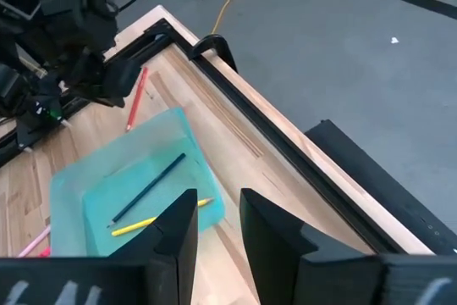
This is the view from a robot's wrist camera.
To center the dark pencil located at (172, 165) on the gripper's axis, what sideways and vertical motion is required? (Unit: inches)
2.0 to the left and 5.0 down
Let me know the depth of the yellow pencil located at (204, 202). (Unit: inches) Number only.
16.2
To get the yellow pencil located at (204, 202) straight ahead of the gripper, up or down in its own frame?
down
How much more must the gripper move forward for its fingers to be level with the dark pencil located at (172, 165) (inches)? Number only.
13.2
